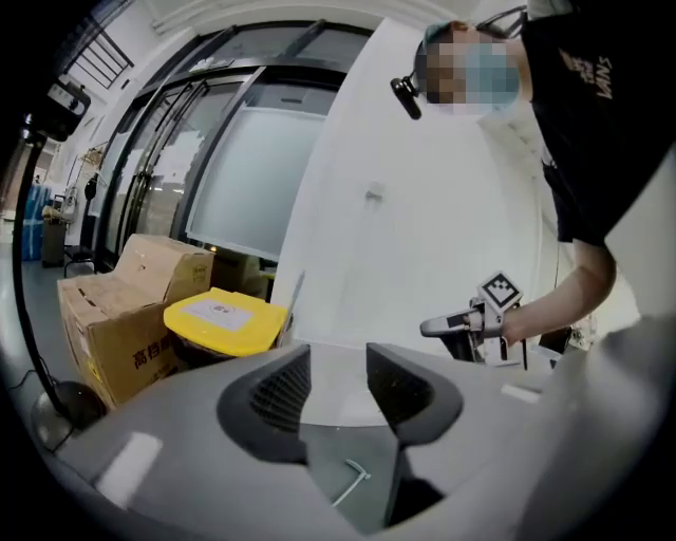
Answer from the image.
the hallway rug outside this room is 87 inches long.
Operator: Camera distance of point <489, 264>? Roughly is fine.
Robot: about 931 mm
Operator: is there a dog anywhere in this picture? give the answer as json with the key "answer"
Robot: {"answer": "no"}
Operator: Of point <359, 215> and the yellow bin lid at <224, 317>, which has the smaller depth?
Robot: the yellow bin lid at <224, 317>
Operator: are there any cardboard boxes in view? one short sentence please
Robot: yes, there are cardboard boxes on the left.
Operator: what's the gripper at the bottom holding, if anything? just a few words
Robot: nothing, its jaws look open
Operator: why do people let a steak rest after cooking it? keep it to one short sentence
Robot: resting helps the meat hold on to its juices when you cut it.
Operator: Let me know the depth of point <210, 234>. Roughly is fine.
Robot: about 1018 mm
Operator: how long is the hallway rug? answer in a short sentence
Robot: the hallway rug is 87 inches long.
